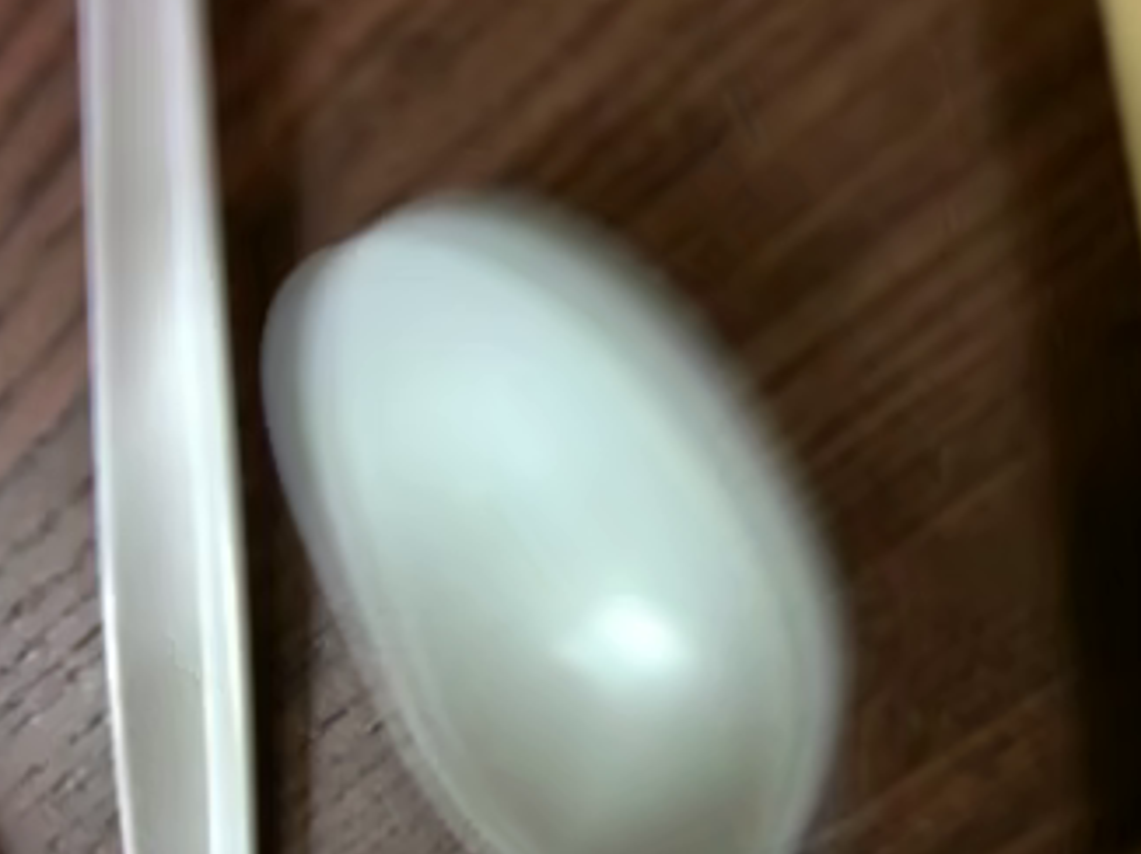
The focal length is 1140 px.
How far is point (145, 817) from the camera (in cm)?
9.8
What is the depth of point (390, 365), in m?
0.082
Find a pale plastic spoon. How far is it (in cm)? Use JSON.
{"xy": [544, 502], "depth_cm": 8.4}
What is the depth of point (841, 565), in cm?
8.6
